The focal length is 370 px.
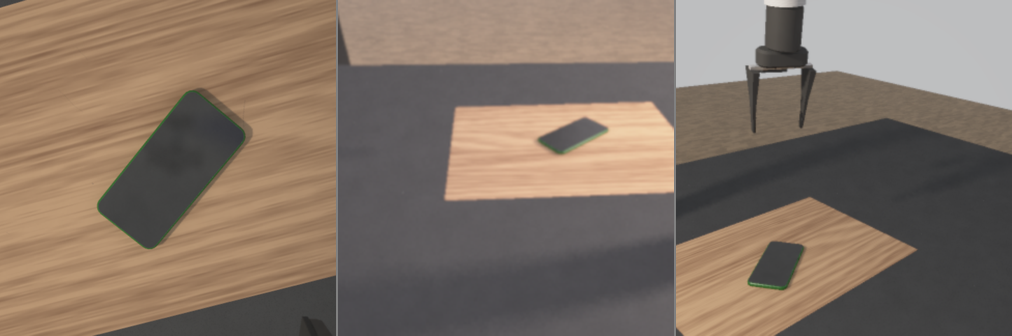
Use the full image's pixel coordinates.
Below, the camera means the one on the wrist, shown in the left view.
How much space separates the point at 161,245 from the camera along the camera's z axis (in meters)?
0.388

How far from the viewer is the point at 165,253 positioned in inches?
15.31

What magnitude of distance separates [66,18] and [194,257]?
0.276 meters

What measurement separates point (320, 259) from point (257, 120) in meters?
0.162

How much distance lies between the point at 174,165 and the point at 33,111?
0.502 feet

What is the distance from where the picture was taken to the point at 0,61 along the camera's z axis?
370 millimetres

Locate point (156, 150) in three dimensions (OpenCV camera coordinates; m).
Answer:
(-0.011, -0.017, 0.368)

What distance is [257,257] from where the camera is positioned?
1.267ft

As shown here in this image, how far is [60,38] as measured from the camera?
366 millimetres

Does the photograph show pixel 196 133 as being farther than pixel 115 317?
No

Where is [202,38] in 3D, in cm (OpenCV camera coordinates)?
(3.4, -12.8, 36.1)

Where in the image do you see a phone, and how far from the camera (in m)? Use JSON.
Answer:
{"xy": [171, 169], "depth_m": 0.369}

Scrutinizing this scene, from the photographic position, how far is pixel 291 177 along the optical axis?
1.229 ft

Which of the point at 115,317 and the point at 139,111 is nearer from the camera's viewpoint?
the point at 139,111

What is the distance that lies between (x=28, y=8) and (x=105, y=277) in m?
0.285

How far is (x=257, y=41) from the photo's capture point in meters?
0.359

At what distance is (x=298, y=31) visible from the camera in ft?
1.170
